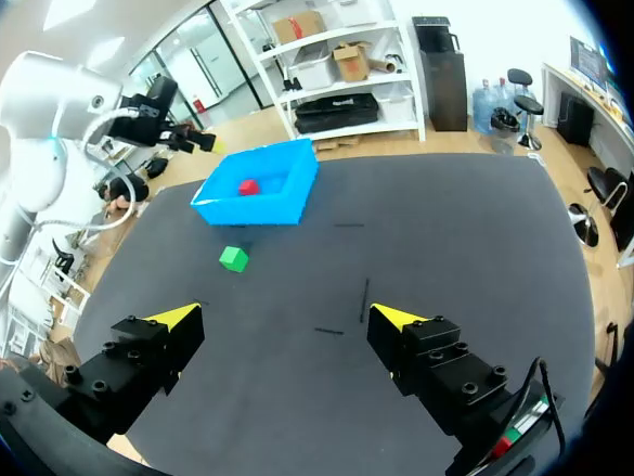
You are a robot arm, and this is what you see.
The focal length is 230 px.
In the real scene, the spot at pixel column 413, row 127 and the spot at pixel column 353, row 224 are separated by 163.7 centimeters, point to point.
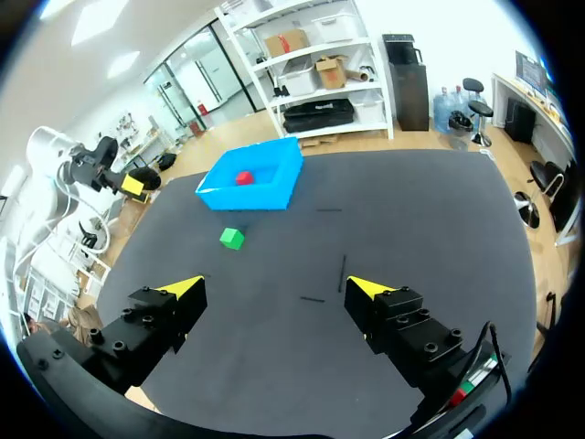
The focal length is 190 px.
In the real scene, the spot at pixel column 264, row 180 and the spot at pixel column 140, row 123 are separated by 492.6 centimeters, point to point.
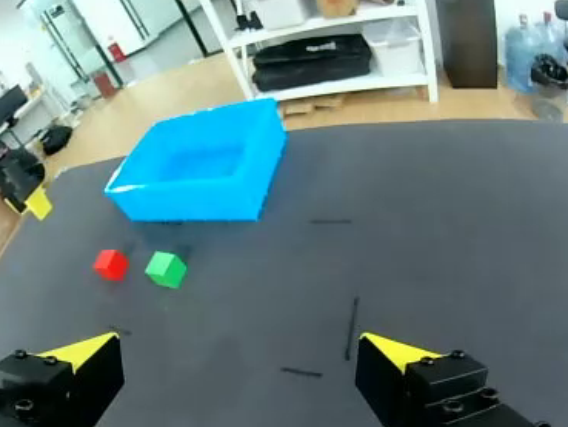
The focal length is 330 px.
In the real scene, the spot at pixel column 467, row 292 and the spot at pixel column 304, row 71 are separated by 177.1 centimeters, point to point.
